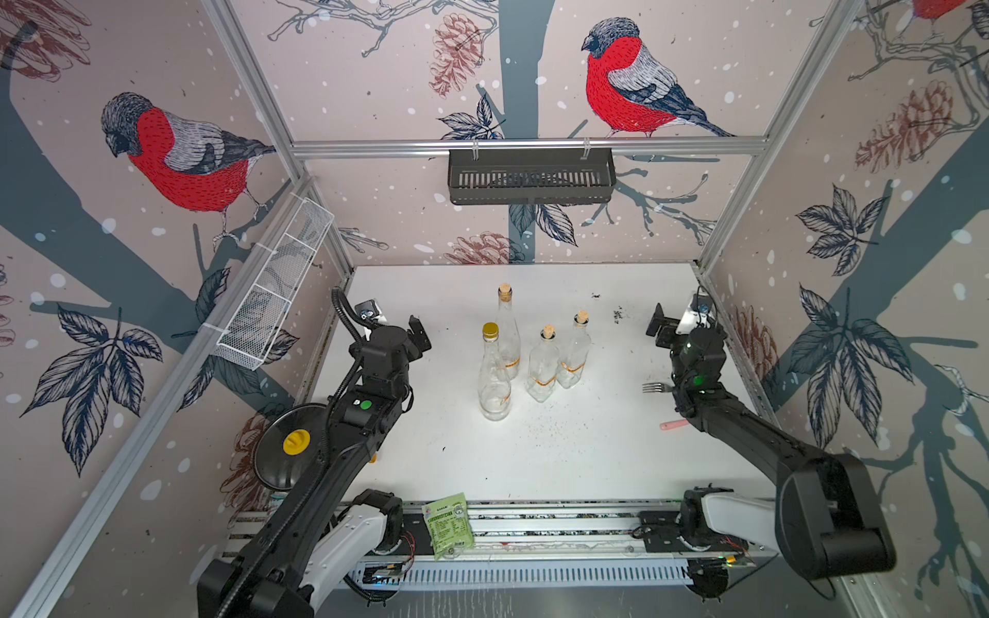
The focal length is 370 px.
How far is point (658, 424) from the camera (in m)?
0.895
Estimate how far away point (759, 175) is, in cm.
99.1
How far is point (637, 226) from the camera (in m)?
1.164
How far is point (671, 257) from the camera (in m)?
1.260
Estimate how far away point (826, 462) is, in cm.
45.8
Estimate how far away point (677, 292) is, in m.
1.168
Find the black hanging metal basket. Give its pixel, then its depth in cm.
(476, 176), 95.2 cm
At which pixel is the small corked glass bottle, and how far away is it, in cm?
(541, 381), 85.0 cm
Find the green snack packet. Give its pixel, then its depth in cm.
(448, 524), 74.8 cm
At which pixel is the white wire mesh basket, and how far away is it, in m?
(244, 343), 0.728 m
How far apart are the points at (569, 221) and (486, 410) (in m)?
0.627
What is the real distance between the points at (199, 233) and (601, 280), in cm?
102.5
